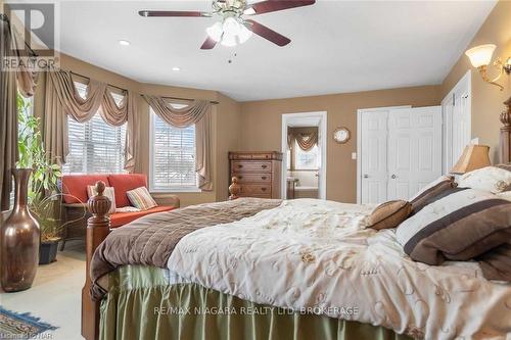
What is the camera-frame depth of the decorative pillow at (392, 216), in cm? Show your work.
Edges: (367, 218), (412, 211)
Physical size across the line of sight ≈ 25.3 cm
Apparent size = sqrt((412 - 367)^2 + (218 - 211)^2) = 46 px
Focal length ≈ 290 px
Distance = focal length * physical size / apparent size = 290 * 25.3 / 46 = 159.5 cm
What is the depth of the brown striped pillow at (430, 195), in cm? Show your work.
Edges: (411, 205), (454, 177)
Physical size across the line of sight ≈ 33.4 cm
Apparent size = sqrt((454 - 411)^2 + (205 - 177)^2) = 51 px
Distance = focal length * physical size / apparent size = 290 * 33.4 / 51 = 189.9 cm
